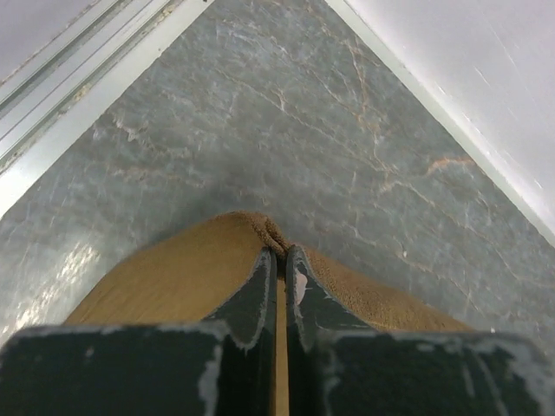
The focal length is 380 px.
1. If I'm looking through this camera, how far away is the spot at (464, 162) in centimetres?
About 43.3 cm
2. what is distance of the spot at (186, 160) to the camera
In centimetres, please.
About 32.0 cm
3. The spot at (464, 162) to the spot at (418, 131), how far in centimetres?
About 7.3 cm
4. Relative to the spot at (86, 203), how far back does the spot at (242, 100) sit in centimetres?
About 5.1 cm
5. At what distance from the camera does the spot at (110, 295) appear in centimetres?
About 28.1 cm
